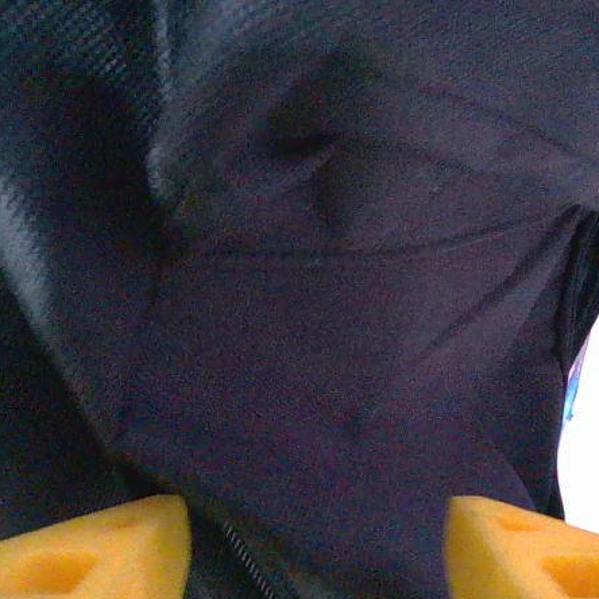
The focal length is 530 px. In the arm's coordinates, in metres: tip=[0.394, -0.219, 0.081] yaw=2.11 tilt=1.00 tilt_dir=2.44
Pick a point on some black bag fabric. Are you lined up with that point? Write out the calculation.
Black bag fabric: at (270, 259)
Going straight down, the gripper lands at: (264, 469)
Error right in the picture ≈ 0.006 m
Error up in the picture ≈ 0.039 m
Picture right, in the arm's axes = (cos(yaw), sin(yaw)) = (cos(2.11), sin(2.11)) = (-0.513, 0.858)
Picture up, in the arm's axes = (-sin(yaw), cos(yaw)) = (-0.858, -0.513)
Move = error right * picture right + error up * picture up = 0.006 * (-0.513, 0.858) + 0.039 * (-0.858, -0.513) = (-0.037, -0.015) m
Target = tip + move = (0.394, -0.219) + (-0.037, -0.015) = (0.357, -0.234) m
Length of the move = sqrt((-0.037)^2 + (-0.015)^2) = 0.040 m
Lined up (within 0.02 m)? 0.040 >= 0.02, so no
